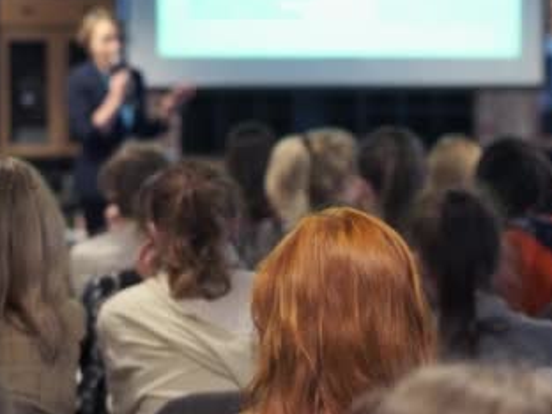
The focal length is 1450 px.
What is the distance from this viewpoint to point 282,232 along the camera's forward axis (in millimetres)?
4848

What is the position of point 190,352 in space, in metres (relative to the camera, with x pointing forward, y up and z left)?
(3.07, -0.31, 0.18)

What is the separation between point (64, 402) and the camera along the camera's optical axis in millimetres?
2900

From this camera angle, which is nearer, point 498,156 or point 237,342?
point 237,342

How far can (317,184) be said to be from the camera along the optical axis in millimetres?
5153

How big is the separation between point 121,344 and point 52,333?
0.32 meters

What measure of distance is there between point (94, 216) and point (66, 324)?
3599mm

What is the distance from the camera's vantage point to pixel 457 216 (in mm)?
3247

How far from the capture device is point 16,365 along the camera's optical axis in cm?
282

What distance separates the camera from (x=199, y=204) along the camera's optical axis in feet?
10.3

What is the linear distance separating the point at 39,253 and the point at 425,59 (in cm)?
451

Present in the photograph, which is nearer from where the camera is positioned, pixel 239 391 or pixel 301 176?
pixel 239 391

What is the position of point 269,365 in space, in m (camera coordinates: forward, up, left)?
(1.82, -0.20, 0.01)

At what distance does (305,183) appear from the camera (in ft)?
17.0

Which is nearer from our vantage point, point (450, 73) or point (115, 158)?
point (115, 158)

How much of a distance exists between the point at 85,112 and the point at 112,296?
10.9 feet

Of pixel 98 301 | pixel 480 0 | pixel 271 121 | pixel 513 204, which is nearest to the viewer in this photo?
pixel 98 301

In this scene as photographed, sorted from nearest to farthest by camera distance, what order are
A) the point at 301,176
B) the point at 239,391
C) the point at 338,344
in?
the point at 338,344, the point at 239,391, the point at 301,176

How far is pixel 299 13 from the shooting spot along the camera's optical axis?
22.8ft

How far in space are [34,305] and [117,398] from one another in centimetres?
49

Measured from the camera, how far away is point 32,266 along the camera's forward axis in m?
2.77

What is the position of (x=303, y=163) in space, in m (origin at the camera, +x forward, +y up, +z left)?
(5.21, 0.16, -0.10)

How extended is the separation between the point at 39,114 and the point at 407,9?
4.81m
